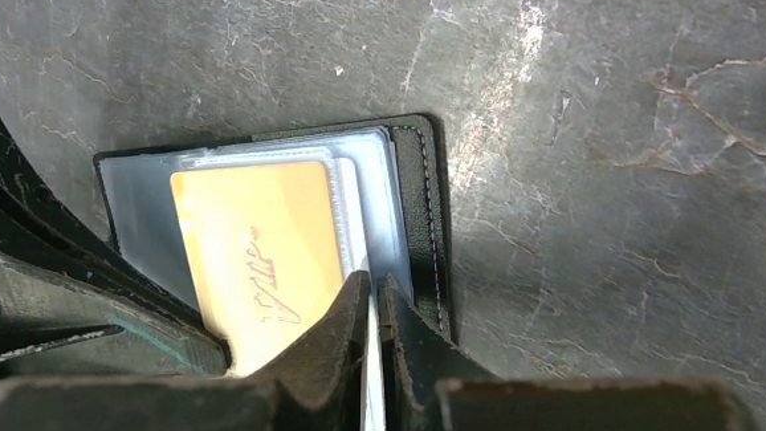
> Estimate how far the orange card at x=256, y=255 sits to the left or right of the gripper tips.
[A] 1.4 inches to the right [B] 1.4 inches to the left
[B] 1.4 inches to the left
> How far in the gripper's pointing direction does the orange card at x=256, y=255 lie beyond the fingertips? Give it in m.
0.013 metres
